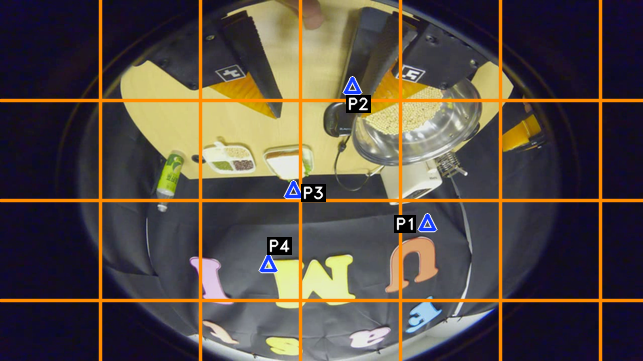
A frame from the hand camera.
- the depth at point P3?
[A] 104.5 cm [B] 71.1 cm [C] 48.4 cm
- B
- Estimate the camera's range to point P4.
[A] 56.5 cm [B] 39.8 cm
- A
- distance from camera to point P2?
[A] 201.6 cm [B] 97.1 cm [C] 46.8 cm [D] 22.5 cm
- D
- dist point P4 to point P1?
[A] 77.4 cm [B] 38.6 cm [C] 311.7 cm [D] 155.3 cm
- A
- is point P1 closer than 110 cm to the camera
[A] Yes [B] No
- A
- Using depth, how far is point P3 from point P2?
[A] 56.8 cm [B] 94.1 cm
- A
